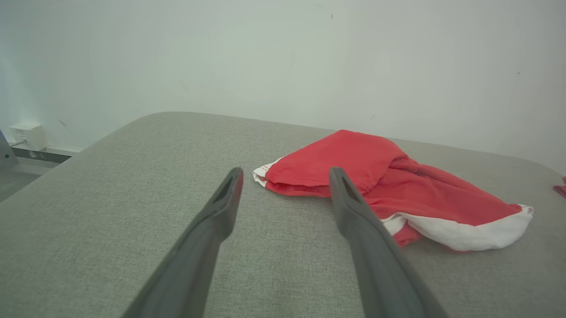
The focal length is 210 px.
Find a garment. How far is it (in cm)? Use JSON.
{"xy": [411, 206], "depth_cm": 21.0}
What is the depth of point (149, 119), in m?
0.458
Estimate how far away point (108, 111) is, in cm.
69.5
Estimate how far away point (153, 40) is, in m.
0.581
